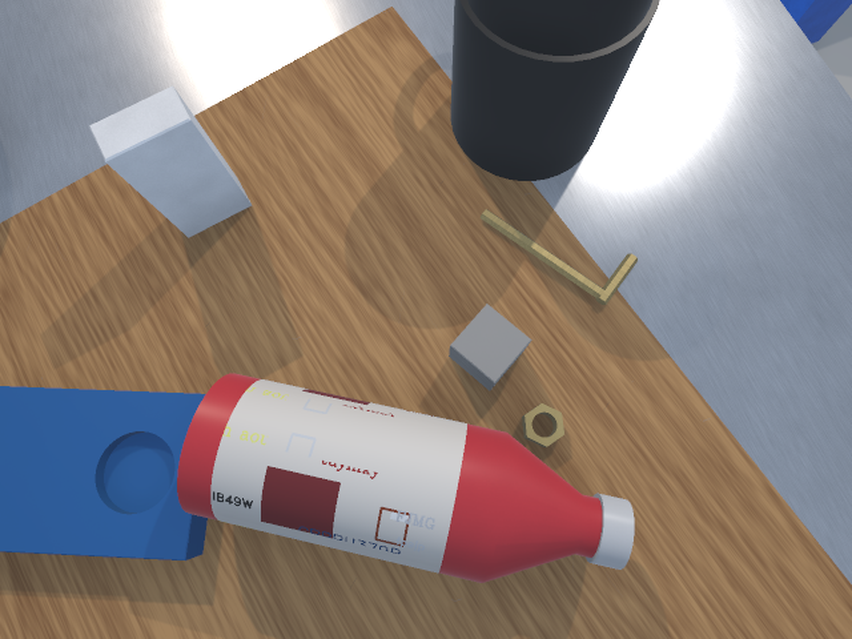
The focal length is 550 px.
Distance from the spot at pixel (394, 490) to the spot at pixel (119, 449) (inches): 6.1 in
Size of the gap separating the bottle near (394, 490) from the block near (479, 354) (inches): 0.9 in
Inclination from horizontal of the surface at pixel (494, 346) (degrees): 0 degrees
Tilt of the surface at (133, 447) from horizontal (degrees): 0 degrees
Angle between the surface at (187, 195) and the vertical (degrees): 0 degrees
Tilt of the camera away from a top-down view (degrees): 15 degrees
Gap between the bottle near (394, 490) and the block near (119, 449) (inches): 0.3 in
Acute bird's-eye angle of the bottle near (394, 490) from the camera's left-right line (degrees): 12 degrees
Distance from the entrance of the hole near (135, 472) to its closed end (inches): 0.3 in
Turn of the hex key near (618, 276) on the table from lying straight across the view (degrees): 38 degrees
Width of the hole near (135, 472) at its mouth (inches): 1.6 in
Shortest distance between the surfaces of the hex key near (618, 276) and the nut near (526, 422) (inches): 2.6 in
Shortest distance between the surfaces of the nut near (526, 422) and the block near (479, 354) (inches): 0.8 in
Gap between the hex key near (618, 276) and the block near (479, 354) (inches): 1.8 in
